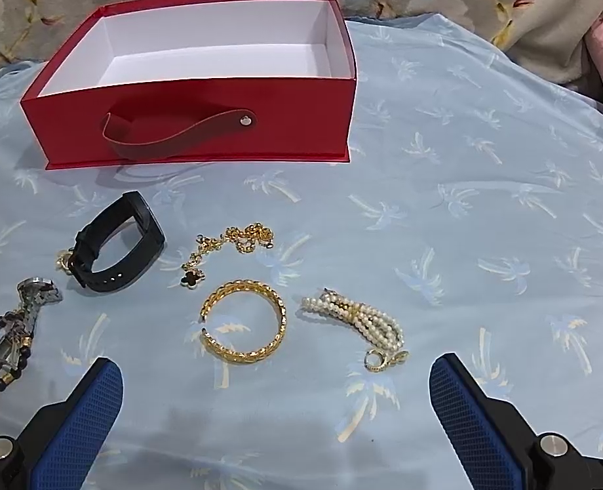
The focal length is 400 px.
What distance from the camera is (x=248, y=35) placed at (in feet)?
1.69

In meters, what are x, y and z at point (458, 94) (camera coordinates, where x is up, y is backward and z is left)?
(0.209, -0.509, -0.220)

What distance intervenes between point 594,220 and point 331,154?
30.4cm

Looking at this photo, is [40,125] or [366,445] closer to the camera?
[366,445]

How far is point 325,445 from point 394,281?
0.437 feet

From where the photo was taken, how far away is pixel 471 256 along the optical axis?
1.038 feet

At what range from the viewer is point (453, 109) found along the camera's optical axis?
48.9cm

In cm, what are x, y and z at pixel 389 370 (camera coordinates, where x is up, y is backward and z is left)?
(-7.9, -24.4, -5.6)

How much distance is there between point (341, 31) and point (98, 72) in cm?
33.2

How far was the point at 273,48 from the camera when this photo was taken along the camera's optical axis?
523mm

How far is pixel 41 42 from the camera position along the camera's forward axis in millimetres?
550

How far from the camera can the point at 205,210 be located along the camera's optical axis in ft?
1.11

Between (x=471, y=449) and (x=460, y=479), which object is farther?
(x=460, y=479)

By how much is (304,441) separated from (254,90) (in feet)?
0.90

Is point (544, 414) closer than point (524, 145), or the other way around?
point (544, 414)

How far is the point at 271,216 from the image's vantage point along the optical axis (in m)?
0.34

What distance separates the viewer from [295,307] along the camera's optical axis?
0.905 feet

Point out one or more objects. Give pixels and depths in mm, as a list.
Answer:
- empty red box [196,134]: 341 mm
- blue sheet [503,219]: 351 mm
